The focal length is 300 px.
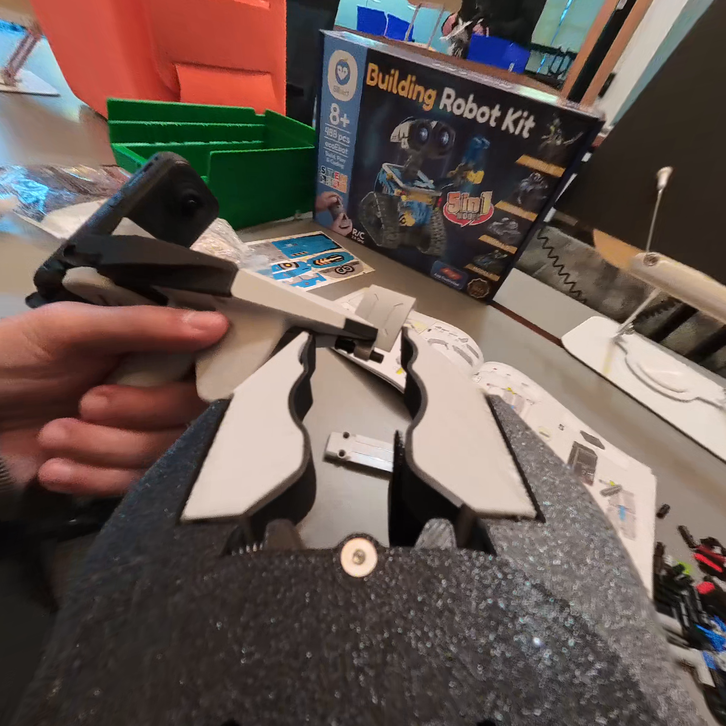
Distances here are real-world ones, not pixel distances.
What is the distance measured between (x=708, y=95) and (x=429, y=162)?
25.8 cm

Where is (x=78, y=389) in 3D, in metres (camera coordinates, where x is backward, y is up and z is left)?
(-0.138, -0.012, 0.129)

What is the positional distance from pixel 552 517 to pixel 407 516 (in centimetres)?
16.9

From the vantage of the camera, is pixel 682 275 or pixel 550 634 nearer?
pixel 550 634

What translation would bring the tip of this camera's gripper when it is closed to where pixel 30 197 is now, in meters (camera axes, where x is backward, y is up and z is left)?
(-0.205, 0.179, 0.389)

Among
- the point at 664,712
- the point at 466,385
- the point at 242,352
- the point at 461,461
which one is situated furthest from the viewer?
the point at 242,352

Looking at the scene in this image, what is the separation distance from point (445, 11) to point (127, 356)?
2.35 meters

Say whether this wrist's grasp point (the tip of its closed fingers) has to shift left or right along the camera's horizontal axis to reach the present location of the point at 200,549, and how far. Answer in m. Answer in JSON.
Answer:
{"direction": "left", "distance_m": 0.029}

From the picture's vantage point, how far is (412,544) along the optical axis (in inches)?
7.91

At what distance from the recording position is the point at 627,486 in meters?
0.27

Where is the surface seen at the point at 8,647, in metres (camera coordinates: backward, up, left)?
(-0.124, -0.116, 0.145)

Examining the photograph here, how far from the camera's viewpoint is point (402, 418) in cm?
27.4

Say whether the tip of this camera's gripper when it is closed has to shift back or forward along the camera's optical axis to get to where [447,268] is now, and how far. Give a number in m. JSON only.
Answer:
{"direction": "forward", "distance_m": 0.296}

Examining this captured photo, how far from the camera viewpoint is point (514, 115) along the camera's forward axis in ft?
1.02

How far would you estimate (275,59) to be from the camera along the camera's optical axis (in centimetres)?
56.6

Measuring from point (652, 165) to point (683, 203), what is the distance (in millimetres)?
51

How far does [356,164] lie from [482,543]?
482mm

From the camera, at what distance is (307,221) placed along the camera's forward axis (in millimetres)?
520

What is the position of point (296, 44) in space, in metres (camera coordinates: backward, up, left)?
(-1.020, 1.065, 0.222)

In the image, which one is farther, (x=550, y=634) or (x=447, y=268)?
(x=447, y=268)

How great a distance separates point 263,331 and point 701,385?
57.3 centimetres

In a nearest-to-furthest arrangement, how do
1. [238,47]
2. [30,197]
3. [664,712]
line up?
[664,712] < [30,197] < [238,47]

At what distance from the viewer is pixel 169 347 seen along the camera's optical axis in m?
0.13

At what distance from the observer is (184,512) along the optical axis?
0.205ft

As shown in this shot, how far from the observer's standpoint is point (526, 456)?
0.07 metres

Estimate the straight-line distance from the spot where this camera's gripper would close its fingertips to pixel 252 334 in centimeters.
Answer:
5.1

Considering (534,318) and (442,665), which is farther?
(534,318)
